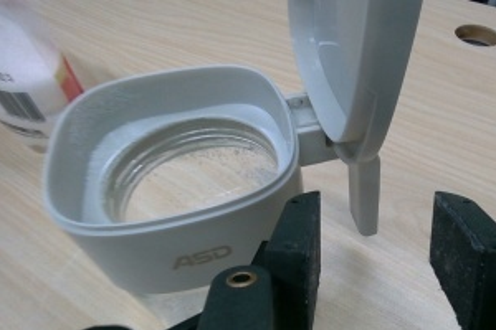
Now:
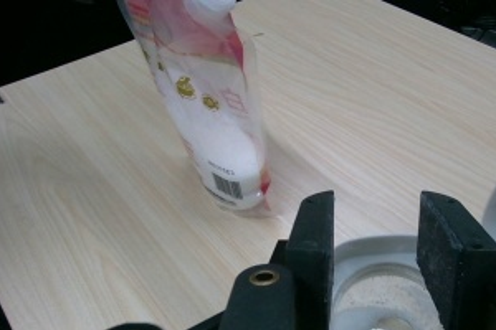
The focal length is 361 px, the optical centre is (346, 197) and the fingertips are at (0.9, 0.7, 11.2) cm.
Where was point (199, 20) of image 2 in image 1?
out of view
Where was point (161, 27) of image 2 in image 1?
out of view
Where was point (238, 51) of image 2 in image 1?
out of view
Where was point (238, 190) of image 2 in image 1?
[33, 107]
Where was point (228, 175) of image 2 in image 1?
[5, 83]
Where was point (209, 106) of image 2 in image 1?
out of view
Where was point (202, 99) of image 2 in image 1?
out of view
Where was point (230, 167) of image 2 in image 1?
[3, 70]
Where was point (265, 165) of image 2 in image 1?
[61, 68]
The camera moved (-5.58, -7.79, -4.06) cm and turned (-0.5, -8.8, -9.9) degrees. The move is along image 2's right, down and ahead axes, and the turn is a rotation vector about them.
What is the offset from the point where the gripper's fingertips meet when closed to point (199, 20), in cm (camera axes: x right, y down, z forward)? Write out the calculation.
In image 1: out of view, so can't triangulate
Depth by eye ≈ 19.1 cm
Right of the camera ≈ -7.9 cm
Down from the camera ≈ -9.5 cm
From the fingertips = (right, down, depth) - fingertips = (-7.9, -9.5, 19.1) - (0.9, 0.7, 11.2) = (-8.8, -10.2, 7.9) cm
Would closing now pinch that exact spot? no
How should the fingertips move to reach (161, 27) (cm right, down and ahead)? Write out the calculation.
In image 1: out of view, so can't triangulate
Depth by eye ≈ 19.7 cm
Right of the camera ≈ -10.3 cm
Down from the camera ≈ -9.4 cm
From the fingertips = (right, down, depth) - fingertips = (-10.3, -9.4, 19.7) - (0.9, 0.7, 11.2) = (-11.2, -10.1, 8.5) cm
Would closing now pinch that exact spot? no
